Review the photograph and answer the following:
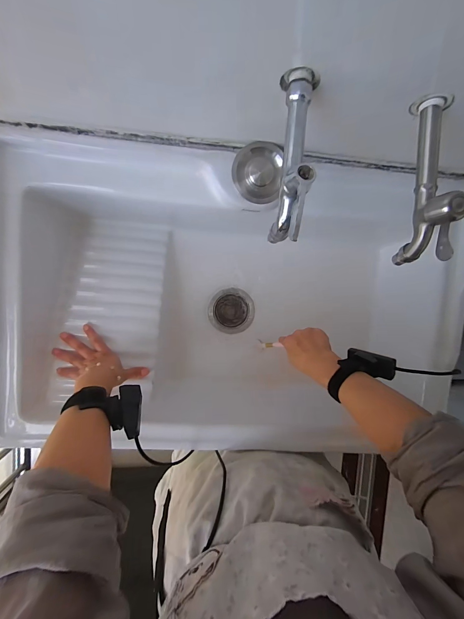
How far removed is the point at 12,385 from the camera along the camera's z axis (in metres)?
0.474

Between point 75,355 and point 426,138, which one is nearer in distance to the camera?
point 426,138

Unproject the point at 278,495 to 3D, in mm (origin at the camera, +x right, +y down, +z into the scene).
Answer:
(60, 242, 370)

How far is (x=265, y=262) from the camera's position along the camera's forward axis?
2.113ft

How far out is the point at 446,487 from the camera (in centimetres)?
24.4

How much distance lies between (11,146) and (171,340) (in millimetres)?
416

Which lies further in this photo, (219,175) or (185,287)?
(185,287)

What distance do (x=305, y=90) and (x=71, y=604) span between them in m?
0.470

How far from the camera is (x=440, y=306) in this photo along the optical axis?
534mm

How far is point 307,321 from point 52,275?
531mm

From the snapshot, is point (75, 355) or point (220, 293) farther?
point (220, 293)

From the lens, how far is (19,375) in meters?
0.482

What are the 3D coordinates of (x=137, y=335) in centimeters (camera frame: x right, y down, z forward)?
(-19.2, 5.3, 57.8)

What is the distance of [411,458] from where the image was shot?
276 millimetres

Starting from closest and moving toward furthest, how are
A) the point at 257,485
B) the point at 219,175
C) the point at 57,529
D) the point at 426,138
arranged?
the point at 57,529 < the point at 426,138 < the point at 257,485 < the point at 219,175

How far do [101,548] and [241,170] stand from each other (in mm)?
457

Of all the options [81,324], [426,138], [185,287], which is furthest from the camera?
[185,287]

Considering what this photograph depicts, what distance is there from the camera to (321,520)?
0.364m

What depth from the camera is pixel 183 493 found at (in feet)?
1.608

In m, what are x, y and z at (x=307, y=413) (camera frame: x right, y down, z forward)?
(0.150, 0.206, 0.570)

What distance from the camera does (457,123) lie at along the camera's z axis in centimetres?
57.2

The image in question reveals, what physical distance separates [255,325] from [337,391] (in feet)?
0.974

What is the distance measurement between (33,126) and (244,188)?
12.77 inches
